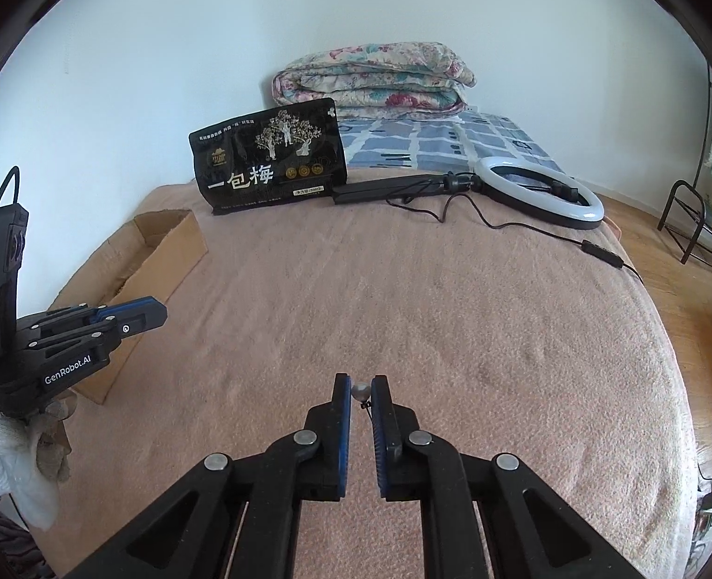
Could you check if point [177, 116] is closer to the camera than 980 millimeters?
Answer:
yes
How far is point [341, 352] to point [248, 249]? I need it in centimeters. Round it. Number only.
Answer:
20
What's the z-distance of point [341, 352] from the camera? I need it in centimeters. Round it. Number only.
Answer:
22
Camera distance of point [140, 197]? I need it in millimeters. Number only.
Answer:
539
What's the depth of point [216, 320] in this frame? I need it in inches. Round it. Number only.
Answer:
10
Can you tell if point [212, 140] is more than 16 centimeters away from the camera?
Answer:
yes
